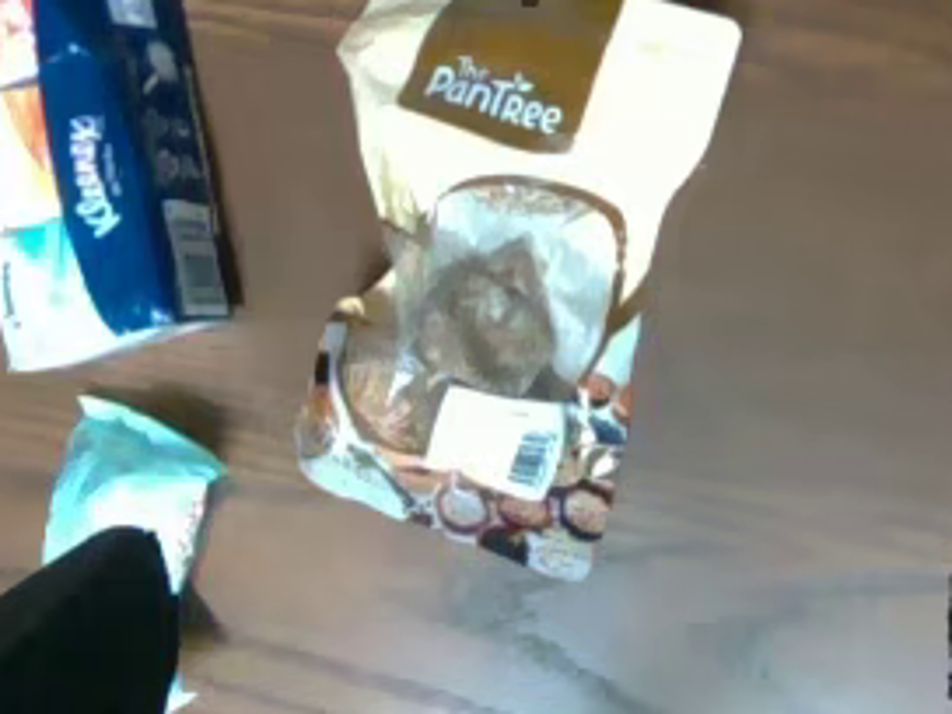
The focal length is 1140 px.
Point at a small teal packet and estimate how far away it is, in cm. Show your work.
Pixel: (134, 488)
Endpoints: (59, 475), (203, 518)
Apparent size = √((203 - 59)² + (518 - 475)²) = 150 px
Real size ≈ 5.7 cm
Depth = focal length · real size / apparent size = 1140 · 5.7 / 150 = 43.3 cm
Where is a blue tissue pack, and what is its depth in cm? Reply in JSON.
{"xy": [61, 15], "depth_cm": 42.9}
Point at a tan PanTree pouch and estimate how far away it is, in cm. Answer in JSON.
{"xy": [498, 260], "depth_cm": 43.3}
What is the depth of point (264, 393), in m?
0.466
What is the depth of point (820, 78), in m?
0.445
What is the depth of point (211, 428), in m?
0.468
